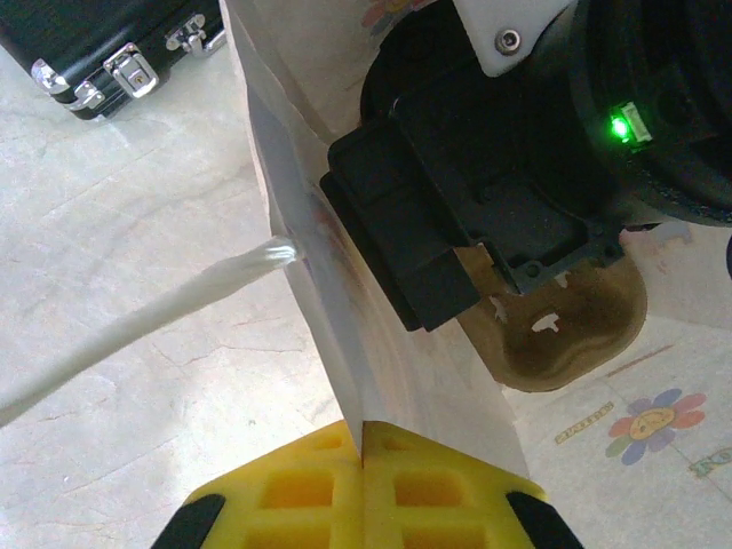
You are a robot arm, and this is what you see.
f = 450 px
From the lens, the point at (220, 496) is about 0.06 metres away.
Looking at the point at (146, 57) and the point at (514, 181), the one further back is the point at (146, 57).
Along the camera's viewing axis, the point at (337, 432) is 0.08 metres out.
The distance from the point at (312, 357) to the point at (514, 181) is 0.24 metres.
